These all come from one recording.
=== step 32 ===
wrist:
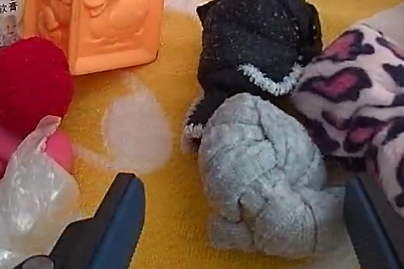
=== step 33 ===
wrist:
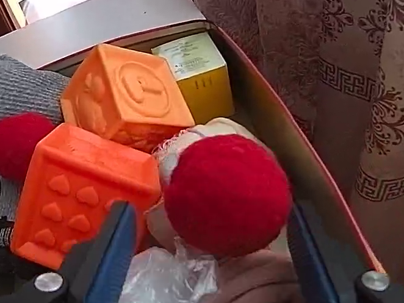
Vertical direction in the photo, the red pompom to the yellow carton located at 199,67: up.
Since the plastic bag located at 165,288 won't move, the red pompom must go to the left in the image to meet it.
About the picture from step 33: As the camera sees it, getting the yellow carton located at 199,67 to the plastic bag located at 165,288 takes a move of 1 cm to the left, 8 cm down and 14 cm back.
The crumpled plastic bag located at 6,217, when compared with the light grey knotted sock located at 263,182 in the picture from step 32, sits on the left.
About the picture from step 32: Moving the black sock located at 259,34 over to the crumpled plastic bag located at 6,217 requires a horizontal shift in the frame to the left.
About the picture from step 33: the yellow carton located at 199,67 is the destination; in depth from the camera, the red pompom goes farther
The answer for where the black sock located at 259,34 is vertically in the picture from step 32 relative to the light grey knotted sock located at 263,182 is up.
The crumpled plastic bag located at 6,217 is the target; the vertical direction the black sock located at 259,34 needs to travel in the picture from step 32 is down.
